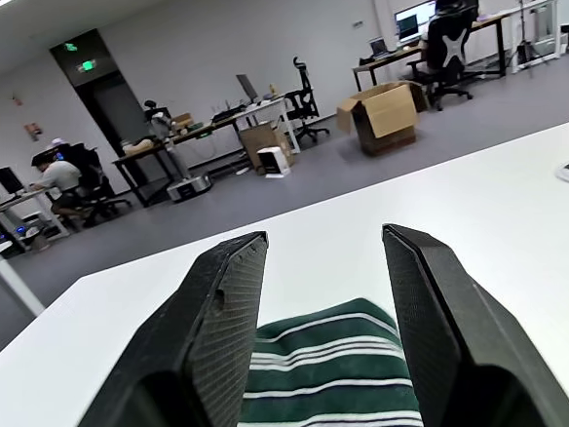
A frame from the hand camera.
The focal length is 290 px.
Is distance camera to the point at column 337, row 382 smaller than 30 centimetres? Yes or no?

Yes

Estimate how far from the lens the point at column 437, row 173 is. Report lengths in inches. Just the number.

16.8

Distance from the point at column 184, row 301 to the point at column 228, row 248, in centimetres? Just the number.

2.0

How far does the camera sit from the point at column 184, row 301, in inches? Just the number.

2.5

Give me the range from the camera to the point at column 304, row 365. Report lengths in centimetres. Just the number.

21.7

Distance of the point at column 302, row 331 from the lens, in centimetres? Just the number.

24.5

